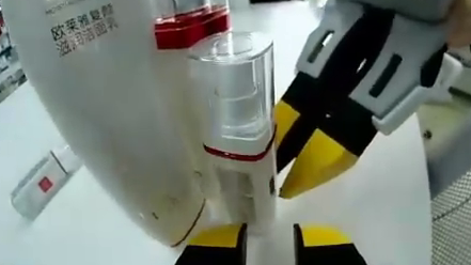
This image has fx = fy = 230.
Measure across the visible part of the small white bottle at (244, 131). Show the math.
Real span ≈ 2.9 cm
Edge pixels: (202, 133), (274, 131)
Apparent span = √((274 - 202)² + (133 - 131)²) = 72 px
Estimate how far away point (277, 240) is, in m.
0.14
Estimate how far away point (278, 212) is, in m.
0.15
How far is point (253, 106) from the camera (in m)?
0.08
